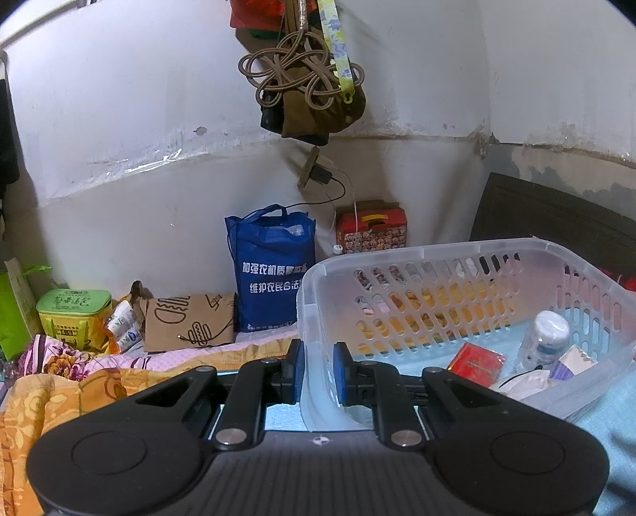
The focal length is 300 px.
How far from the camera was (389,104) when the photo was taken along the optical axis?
3.021 ft

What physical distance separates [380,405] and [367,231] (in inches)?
39.85

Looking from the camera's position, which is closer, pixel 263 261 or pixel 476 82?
pixel 263 261

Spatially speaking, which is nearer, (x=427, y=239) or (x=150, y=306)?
(x=150, y=306)

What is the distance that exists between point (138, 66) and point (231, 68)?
1.014 ft

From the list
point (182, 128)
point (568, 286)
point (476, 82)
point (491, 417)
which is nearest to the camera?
point (491, 417)

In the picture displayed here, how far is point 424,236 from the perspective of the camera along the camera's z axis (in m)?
1.210

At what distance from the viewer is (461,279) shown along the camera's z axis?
0.282 m

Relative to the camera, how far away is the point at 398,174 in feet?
3.439

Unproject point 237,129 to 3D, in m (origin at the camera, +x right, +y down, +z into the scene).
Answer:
(-0.252, -0.477, 0.808)

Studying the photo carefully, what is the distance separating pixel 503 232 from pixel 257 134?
1045 millimetres

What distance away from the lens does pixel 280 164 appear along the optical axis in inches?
35.34

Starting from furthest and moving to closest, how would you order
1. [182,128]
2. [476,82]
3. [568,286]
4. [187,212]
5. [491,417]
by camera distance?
[476,82] > [187,212] > [182,128] > [568,286] > [491,417]

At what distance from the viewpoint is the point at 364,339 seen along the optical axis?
284 mm

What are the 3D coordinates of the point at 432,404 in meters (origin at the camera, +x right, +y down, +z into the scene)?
(0.033, 0.035, 0.076)

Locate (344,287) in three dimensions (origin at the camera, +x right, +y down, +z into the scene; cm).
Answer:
(2.4, 0.4, 27.0)

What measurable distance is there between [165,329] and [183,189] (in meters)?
0.456

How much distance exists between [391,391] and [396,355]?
0.745 ft

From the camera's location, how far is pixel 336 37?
1.730ft

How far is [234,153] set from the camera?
83.6 centimetres

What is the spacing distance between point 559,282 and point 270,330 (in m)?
0.822

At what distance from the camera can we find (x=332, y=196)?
99.6cm

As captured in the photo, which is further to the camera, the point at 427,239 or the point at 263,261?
the point at 427,239
